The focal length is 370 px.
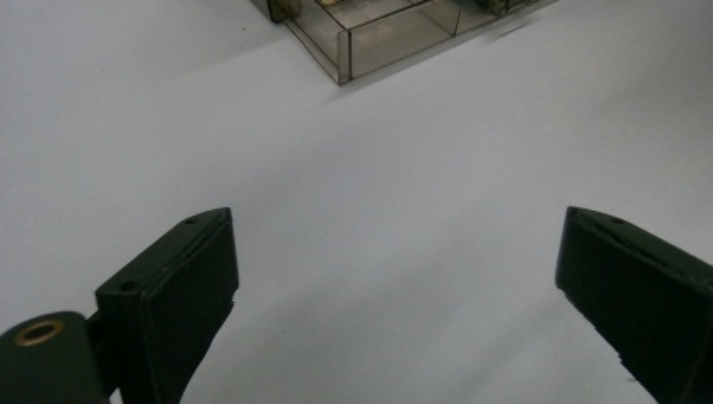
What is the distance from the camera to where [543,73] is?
0.20m

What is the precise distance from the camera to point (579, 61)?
204 millimetres

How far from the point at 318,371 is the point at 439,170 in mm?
95

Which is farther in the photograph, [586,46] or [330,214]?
[586,46]

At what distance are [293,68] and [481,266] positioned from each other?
14.4 centimetres

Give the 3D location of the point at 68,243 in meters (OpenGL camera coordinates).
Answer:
(-0.114, -0.016, -0.143)

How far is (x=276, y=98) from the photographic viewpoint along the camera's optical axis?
0.618 feet

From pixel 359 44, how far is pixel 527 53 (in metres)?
0.10

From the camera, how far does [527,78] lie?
196 millimetres

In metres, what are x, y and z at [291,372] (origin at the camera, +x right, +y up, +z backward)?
(-0.021, -0.055, -0.118)

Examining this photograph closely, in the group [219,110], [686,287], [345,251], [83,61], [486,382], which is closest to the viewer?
[686,287]

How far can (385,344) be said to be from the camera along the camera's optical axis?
12.3cm

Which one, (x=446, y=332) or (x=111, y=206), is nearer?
(x=446, y=332)

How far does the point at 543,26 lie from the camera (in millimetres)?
223

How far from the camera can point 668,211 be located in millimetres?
150

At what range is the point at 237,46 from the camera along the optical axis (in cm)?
21.3

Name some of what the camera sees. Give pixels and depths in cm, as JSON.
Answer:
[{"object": "box", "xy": [370, 32], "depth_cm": 17.5}]

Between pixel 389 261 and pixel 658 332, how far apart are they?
0.08 metres
